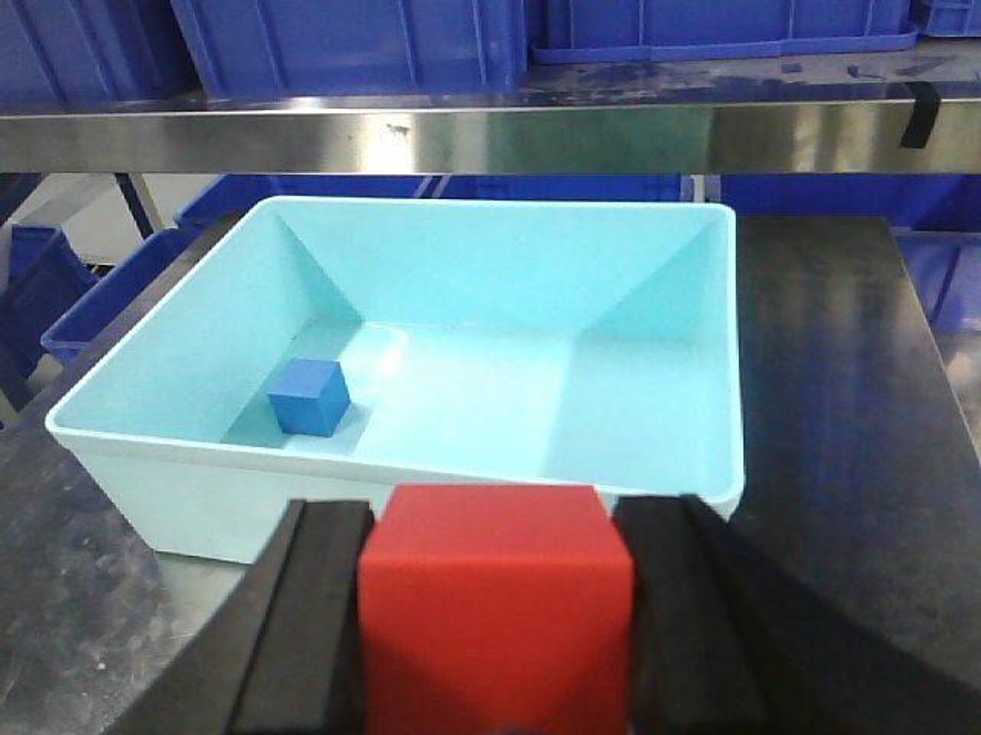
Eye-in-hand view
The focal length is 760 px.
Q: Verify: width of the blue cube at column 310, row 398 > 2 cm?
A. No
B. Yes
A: B.
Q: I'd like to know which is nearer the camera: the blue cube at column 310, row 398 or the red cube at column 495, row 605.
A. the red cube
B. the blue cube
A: A.
